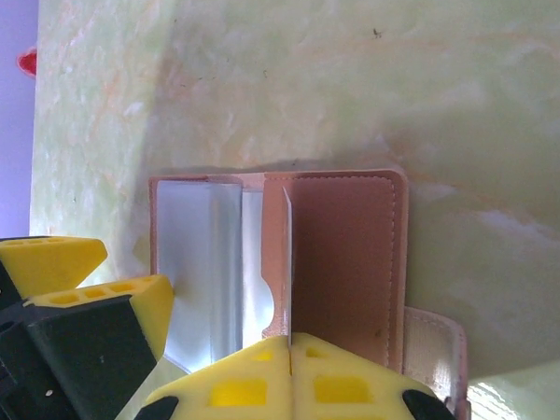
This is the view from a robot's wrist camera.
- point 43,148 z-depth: 43 cm
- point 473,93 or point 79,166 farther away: point 79,166
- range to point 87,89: 32 cm
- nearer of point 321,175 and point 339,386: point 339,386
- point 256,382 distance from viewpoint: 7 cm
